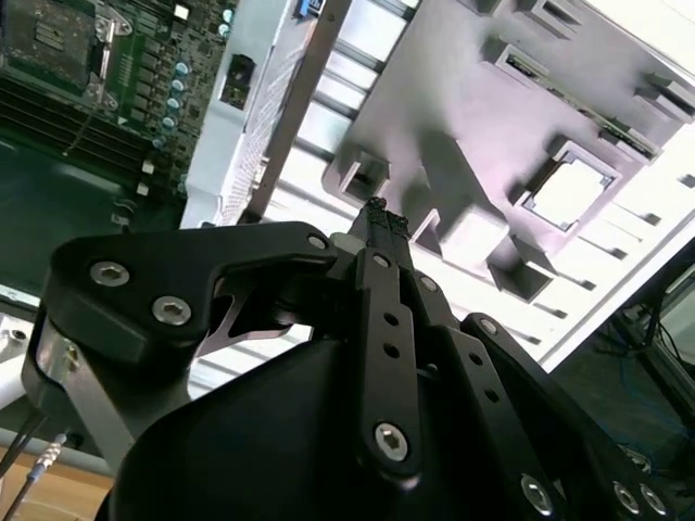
- distance camera the spot at pixel (x=404, y=24)
Measure in mm. Number only.
= 301
- Depth-wise, the spot at pixel (x=209, y=244) or the spot at pixel (x=147, y=230): which comes first?
= spot at pixel (x=209, y=244)
- What's the z-distance of the spot at pixel (x=73, y=397) from the camera in mm? Number only.
= 74
- Need the closer of the spot at pixel (x=111, y=174) and the spot at pixel (x=528, y=316) to the camera.
= spot at pixel (x=111, y=174)
- Quick one: depth of the spot at pixel (x=41, y=217) in mm? Number only.
= 289
- Give the 3D distance separating the spot at pixel (x=41, y=217) and the spot at pixel (x=111, y=174). Measure in mm. Number only.
= 72
